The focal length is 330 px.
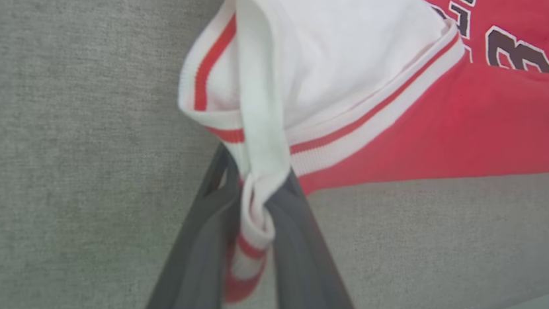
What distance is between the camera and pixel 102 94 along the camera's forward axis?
13.9 cm

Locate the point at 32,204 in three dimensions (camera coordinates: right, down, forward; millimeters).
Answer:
(-99, 21, 130)

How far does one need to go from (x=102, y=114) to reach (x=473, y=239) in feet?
0.784

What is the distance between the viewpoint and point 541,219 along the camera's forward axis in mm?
254

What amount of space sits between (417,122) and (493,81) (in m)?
0.066

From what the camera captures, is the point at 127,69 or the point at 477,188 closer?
the point at 127,69

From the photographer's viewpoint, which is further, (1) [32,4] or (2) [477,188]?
(2) [477,188]

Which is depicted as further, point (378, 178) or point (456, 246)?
point (456, 246)

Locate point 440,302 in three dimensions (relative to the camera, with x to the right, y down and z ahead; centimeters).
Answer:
(10.5, 9.4, 21.6)

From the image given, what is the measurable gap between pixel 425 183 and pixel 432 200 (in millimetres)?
11

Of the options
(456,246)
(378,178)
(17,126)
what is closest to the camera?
(17,126)

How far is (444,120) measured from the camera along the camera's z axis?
19.2 cm

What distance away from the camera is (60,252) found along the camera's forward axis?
0.135m

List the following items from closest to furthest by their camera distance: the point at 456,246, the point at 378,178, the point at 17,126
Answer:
the point at 17,126, the point at 378,178, the point at 456,246

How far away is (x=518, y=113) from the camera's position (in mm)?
211

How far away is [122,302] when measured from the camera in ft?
0.476

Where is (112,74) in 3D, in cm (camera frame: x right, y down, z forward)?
(-7.3, -3.6, 14.1)

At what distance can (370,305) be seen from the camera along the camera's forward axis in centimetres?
19.4

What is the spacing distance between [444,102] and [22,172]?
0.699 feet

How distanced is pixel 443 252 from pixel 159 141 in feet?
0.613

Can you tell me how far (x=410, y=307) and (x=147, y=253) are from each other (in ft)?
0.521

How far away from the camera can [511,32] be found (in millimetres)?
237

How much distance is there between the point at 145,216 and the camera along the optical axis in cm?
14.8
